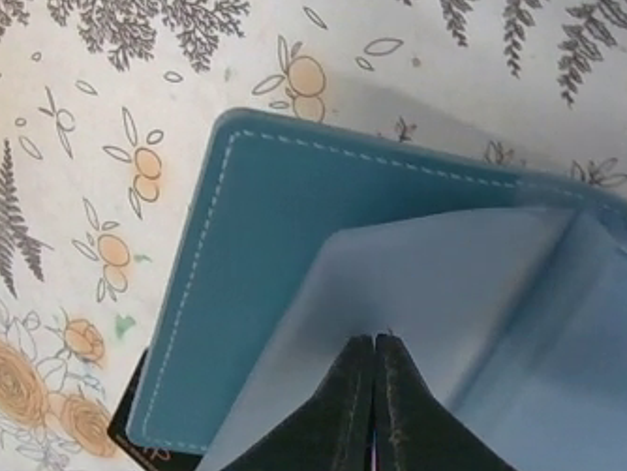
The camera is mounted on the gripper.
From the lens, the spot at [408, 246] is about fourteen centimetres away.
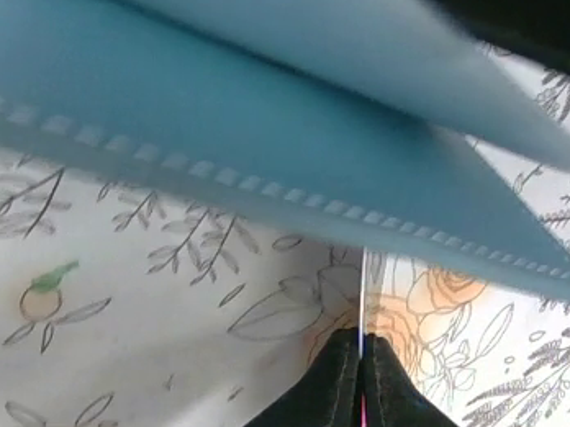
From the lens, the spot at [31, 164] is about fourteen centimetres away.
